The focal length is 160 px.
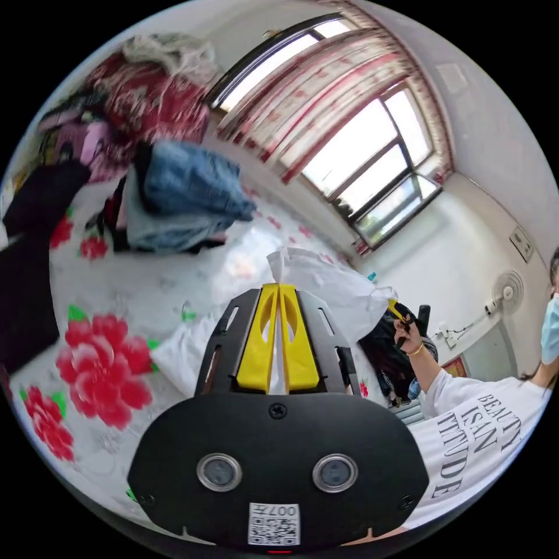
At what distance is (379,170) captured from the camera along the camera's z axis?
5.327ft

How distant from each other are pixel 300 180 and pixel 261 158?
1.488ft

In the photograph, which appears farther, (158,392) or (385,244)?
(385,244)

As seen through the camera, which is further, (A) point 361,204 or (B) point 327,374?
(A) point 361,204

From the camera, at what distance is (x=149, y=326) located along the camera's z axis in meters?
0.24

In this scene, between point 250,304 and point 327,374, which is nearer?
point 327,374

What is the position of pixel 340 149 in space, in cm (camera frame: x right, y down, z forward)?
(66.2, -149.7, 139.4)

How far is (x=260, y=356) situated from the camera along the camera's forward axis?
71 mm

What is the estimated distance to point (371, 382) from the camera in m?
0.68

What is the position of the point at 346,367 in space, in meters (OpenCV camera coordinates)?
(0.030, 0.038, 0.066)

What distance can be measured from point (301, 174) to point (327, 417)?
185.2 centimetres

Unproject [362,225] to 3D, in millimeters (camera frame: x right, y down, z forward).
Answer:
(1218, -884, 2188)

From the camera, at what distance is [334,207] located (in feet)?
6.32

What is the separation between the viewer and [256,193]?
124.5 centimetres

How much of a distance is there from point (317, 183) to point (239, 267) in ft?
5.56

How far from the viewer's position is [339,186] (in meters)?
1.73

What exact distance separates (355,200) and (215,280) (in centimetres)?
223.7

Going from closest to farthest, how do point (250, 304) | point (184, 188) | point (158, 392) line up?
point (250, 304) → point (158, 392) → point (184, 188)

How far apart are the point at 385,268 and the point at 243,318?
2415 mm

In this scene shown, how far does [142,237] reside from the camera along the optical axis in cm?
27.0

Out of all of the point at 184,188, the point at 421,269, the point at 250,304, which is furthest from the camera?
the point at 421,269

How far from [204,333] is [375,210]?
2.60 metres

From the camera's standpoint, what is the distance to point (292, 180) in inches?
51.52
